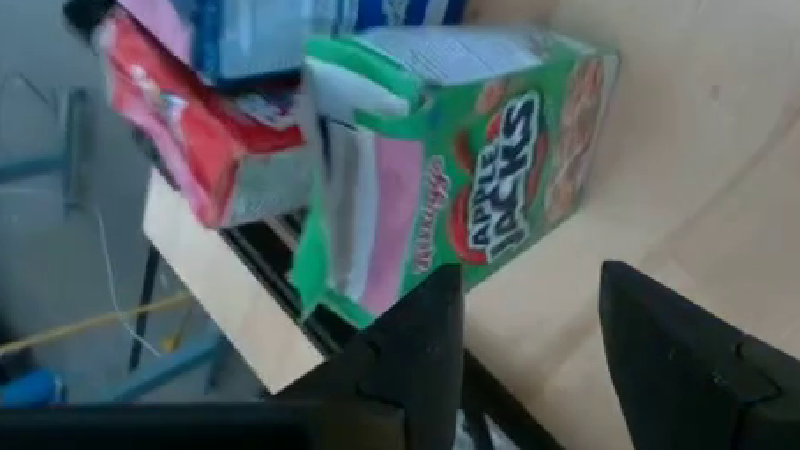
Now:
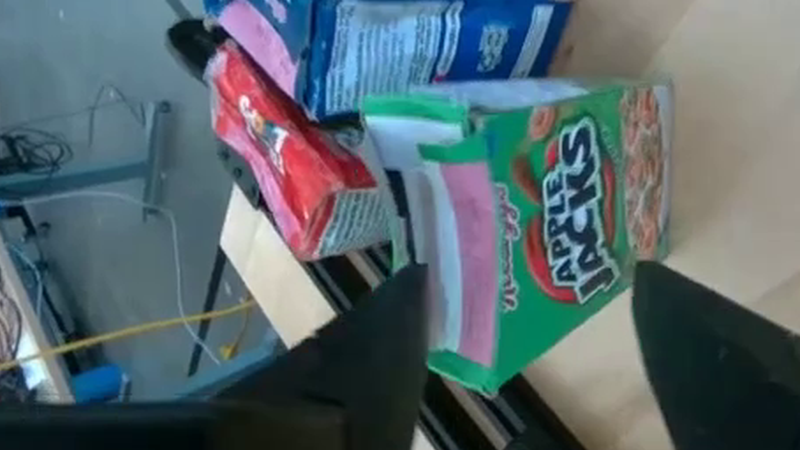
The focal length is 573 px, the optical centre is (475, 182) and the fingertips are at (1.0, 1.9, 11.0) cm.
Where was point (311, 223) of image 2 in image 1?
[216, 191]
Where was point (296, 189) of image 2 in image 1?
[199, 159]
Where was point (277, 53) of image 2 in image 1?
[167, 19]
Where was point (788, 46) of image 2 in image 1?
[674, 1]
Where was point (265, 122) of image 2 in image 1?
[162, 92]
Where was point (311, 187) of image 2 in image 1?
[213, 156]
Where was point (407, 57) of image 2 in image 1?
[306, 19]
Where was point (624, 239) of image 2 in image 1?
[541, 203]
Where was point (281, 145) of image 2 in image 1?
[179, 115]
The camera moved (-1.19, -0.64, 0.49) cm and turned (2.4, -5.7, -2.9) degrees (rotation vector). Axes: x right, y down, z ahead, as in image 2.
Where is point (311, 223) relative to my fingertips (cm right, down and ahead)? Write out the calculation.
In image 1: (216, 191)
Lens distortion: small
With the camera's turn undone = (216, 191) rotated by (-2.4, 5.7, 2.9) degrees = (281, 203)
Parallax in x = 281 - 311 = -30 px
Pixels from centre = 281 - 475 = -194 px
Depth = (focal length * move right - pixels from centre * move ahead) / parallax = (573 * (-1.19) - (-194) * 0.49) / (-30) = (-681.87 - (-95.06)) / (-30) = -586.81 / (-30) = 19.6 cm
Right of the camera = (x - centre x) * depth / focal length = (311 - 475) * 19.6 / 573 = -5.6 cm
Down from the camera = (y - centre y) * depth / focal length = (223 - 182) * 19.6 / 573 = 1.4 cm
Offset = (right, down, depth) - fingertips = (-5.6, 1.4, 19.6) - (1.0, 1.9, 11.0) = (-6.6, -0.5, 8.6) cm
Between the fingers? no
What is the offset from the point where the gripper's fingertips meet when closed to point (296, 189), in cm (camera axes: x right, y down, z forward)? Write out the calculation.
In image 1: (199, 159)
Lens distortion: small
With the camera's turn undone = (199, 159) rotated by (-2.4, 5.7, 2.9) degrees = (267, 172)
Parallax in x = 267 - 296 = -29 px
Pixels from centre = 267 - 475 = -208 px
Depth = (focal length * move right - pixels from centre * move ahead) / parallax = (573 * (-1.19) - (-208) * 0.49) / (-29) = (-681.87 - (-101.92)) / (-29) = -579.95 / (-29) = 20.0 cm
Right of the camera = (x - centre x) * depth / focal length = (296 - 475) * 20.0 / 573 = -6.2 cm
Down from the camera = (y - centre y) * depth / focal length = (189 - 182) * 20.0 / 573 = 0.2 cm
Offset = (right, down, depth) - fingertips = (-6.2, 0.2, 20.0) - (1.0, 1.9, 11.0) = (-7.2, -1.7, 9.0) cm
Between the fingers? no
